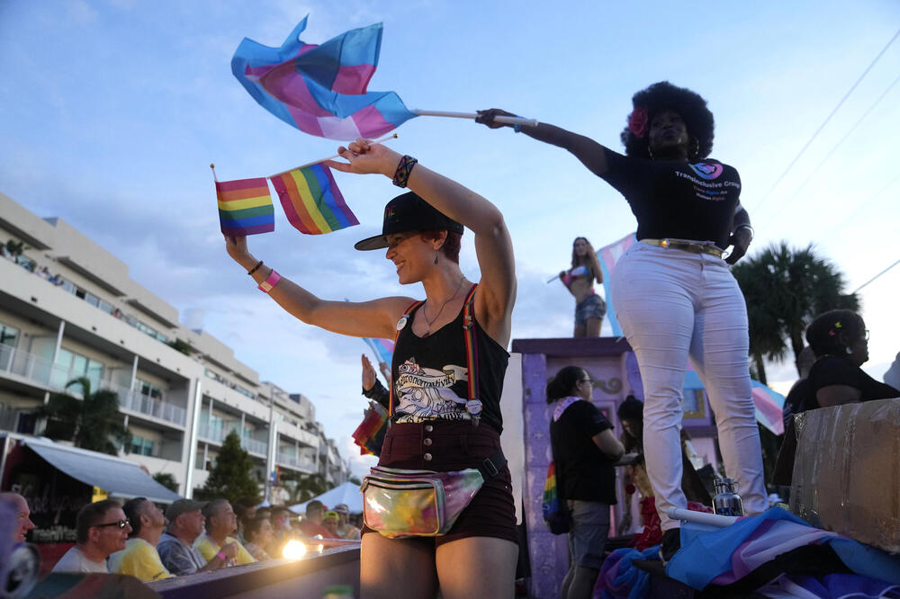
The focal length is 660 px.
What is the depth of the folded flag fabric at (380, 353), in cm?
675.8
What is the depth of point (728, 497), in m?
2.312
